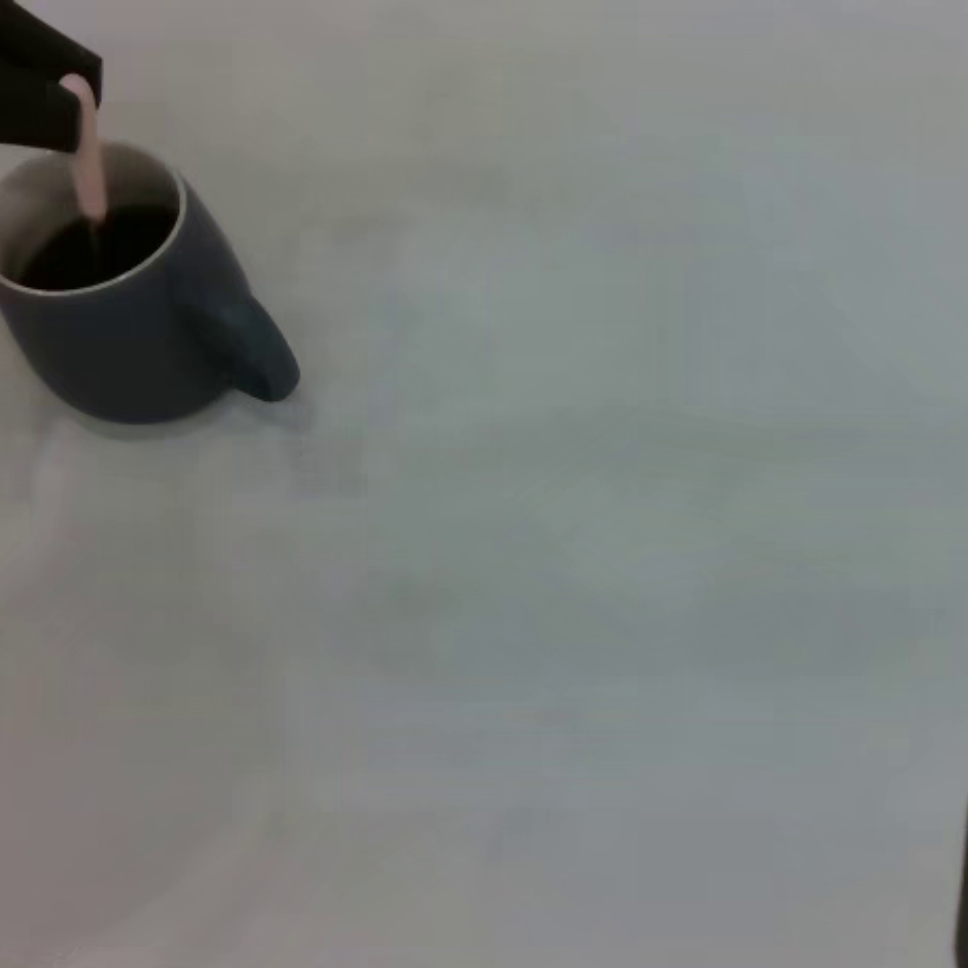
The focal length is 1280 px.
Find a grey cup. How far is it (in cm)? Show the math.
Location: (119, 320)
Opposite edges: (24, 356), (225, 238)
Apparent size = √((225 - 24)² + (356 - 238)²) = 233 px
True size ≈ 9.8 cm
Distance from the camera = focal length · true size / apparent size = 1280 · 9.8 / 233 = 53.8 cm
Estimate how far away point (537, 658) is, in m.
0.516
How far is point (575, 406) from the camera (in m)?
0.577
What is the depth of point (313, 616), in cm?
52.3
